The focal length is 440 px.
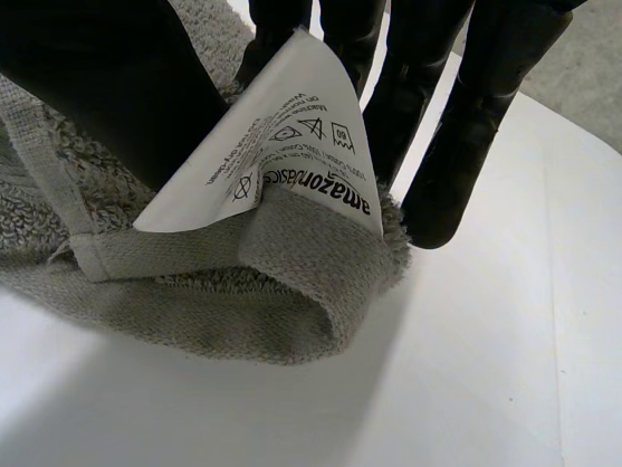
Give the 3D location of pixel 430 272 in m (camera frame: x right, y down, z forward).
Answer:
(0.056, 0.018, 0.211)

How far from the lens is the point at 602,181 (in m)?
0.45

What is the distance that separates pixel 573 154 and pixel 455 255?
1.065 ft

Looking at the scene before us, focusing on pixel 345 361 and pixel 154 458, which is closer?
pixel 154 458

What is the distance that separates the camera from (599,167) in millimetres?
484

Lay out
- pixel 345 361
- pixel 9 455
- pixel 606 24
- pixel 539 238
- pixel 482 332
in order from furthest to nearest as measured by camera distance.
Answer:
pixel 606 24 → pixel 539 238 → pixel 482 332 → pixel 345 361 → pixel 9 455

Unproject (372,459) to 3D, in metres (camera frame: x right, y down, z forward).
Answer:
(0.018, 0.068, 0.133)

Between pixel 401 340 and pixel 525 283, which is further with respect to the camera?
pixel 525 283

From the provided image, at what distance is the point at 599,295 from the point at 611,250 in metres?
0.08

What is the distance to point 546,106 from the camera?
0.60 metres

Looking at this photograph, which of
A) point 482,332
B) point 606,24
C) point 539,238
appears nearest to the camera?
point 482,332

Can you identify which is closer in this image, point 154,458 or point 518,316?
point 154,458

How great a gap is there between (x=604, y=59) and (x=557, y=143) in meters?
0.17

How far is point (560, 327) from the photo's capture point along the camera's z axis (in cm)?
23.1

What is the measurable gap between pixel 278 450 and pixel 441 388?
0.07m

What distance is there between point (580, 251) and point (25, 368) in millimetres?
323

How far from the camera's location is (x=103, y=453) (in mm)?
103

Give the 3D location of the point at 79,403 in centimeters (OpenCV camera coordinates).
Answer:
(-5.8, 4.3, 10.8)

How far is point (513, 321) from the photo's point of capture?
0.21 metres

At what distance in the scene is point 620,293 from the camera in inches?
11.58

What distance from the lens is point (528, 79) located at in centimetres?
59.0

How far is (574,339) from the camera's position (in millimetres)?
231

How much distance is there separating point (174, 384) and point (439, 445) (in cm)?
9.0
